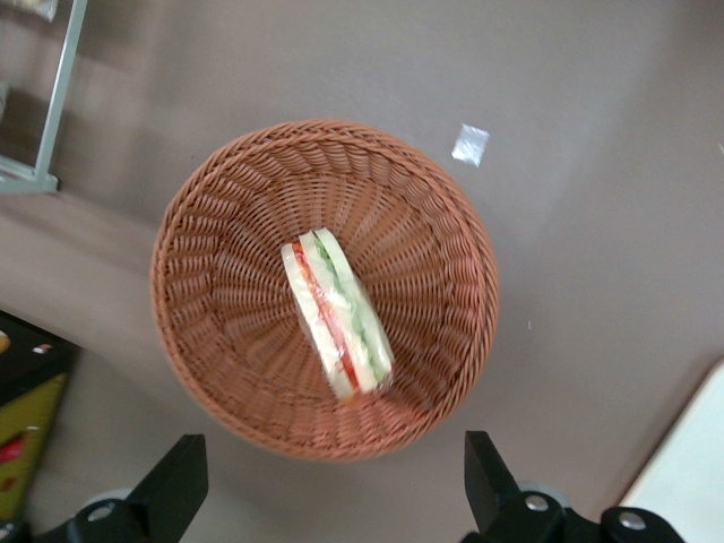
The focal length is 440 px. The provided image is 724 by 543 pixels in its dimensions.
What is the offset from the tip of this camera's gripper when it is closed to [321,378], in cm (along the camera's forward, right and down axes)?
(26.1, -3.0, 4.5)

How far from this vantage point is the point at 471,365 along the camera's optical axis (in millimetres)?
367

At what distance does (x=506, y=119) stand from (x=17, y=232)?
1.560 ft

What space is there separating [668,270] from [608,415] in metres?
0.150

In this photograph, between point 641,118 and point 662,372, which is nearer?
point 641,118

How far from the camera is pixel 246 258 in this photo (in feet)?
1.330

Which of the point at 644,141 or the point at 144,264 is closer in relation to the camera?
the point at 644,141

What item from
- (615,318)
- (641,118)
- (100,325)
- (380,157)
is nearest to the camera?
(380,157)

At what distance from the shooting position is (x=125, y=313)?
0.437 m

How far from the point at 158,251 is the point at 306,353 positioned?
6.26 inches

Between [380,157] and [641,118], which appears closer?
[380,157]

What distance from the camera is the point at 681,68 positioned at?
367mm

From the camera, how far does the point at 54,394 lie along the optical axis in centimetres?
43.7

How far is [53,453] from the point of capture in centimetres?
47.2

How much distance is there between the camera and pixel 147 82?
39.3 cm

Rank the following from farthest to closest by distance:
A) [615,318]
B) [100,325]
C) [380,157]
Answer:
[100,325] → [615,318] → [380,157]

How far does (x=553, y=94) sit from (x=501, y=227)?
12.1 centimetres

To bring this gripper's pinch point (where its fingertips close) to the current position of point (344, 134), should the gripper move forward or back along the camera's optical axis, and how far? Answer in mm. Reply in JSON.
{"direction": "forward", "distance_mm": 176}

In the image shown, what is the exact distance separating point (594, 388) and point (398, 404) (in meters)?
0.193

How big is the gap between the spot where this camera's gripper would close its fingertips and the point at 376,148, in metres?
0.231

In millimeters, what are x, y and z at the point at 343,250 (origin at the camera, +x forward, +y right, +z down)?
(397, -20, -25)

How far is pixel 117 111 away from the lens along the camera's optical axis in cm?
40.0

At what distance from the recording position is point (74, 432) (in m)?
0.466

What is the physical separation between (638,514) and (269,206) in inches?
13.98

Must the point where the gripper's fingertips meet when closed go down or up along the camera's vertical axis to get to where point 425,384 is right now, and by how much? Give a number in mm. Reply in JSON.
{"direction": "down", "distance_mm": 44}

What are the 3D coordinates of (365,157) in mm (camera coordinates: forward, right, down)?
(358, 0, -98)

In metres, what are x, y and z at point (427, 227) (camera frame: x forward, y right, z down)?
(0.395, 0.055, -0.045)
